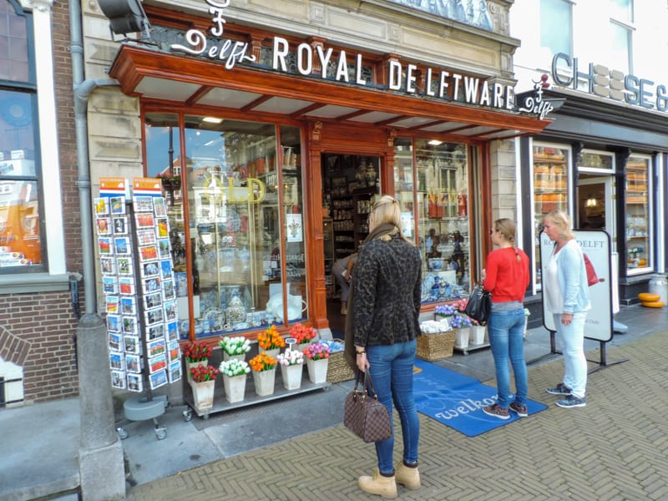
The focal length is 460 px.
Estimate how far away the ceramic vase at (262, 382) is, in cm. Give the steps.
Endpoints: (264, 370), (264, 396)
Real size ≈ 29.3 cm
Size in the image = 396 - 370 = 26 px
Distance = focal length × real size / size in the image = 460 × 29.3 / 26 = 518.4 cm
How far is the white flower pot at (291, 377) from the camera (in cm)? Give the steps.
Endpoints: (291, 365), (291, 390)
Real size ≈ 29.3 cm
Size in the image = 390 - 365 = 25 px
Distance = focal length × real size / size in the image = 460 × 29.3 / 25 = 539.1 cm
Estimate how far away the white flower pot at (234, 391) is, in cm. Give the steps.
Endpoints: (235, 375), (235, 403)
Real size ≈ 30.1 cm
Size in the image = 403 - 375 = 28 px
Distance = focal length × real size / size in the image = 460 × 30.1 / 28 = 494.5 cm
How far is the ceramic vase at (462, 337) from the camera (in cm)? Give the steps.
Endpoints: (462, 327), (462, 349)
Real size ≈ 31.8 cm
Size in the image = 349 - 327 = 22 px
Distance = focal length × real size / size in the image = 460 × 31.8 / 22 = 664.9 cm
